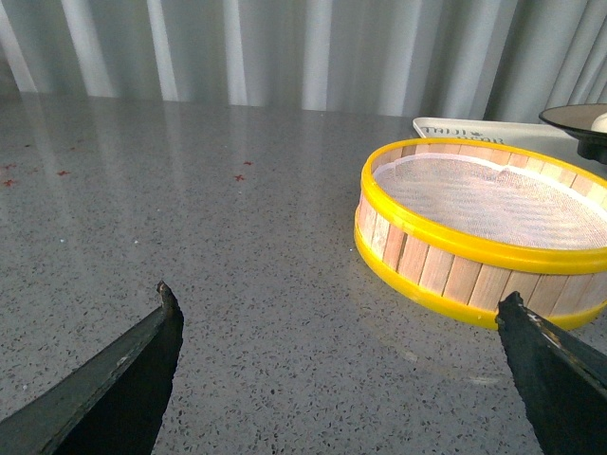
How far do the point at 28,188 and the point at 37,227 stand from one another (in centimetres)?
9.6

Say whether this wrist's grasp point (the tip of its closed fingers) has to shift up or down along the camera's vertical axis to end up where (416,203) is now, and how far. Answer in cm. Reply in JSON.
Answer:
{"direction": "up", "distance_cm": 5.0}

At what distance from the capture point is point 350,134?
2.132 feet

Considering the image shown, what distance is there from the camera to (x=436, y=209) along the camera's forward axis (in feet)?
1.141

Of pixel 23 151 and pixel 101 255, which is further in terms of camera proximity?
pixel 23 151

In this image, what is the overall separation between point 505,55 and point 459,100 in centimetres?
11.0

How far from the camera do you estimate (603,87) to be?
0.689 m

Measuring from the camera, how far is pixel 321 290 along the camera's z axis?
0.943ft

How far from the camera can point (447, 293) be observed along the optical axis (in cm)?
26.2

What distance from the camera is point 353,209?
0.405 m

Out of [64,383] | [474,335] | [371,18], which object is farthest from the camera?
[371,18]

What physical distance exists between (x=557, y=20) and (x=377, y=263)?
0.627 metres

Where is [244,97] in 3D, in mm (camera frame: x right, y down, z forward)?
(-114, -264, 731)

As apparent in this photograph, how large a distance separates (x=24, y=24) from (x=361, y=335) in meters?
0.841

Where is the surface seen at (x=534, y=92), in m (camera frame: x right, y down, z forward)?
(0.430, -0.262, 0.697)

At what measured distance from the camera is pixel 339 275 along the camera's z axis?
30.5cm

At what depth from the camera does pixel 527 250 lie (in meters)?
0.230

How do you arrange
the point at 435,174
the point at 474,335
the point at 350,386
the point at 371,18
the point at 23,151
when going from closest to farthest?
1. the point at 350,386
2. the point at 474,335
3. the point at 435,174
4. the point at 23,151
5. the point at 371,18

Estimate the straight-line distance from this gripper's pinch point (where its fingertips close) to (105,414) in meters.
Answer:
0.057

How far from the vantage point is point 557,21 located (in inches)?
24.90

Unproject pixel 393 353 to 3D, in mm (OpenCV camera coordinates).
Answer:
(57, 76, 239)

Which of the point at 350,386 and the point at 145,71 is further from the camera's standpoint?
the point at 145,71

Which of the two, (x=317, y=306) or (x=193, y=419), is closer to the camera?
(x=193, y=419)

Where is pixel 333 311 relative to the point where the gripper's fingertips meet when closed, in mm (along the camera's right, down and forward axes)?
(13, 34, 167)

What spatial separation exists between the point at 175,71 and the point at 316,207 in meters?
0.489

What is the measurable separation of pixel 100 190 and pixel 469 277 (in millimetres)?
378

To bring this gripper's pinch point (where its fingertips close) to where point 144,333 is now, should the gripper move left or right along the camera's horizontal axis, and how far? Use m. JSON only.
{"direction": "left", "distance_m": 0.043}
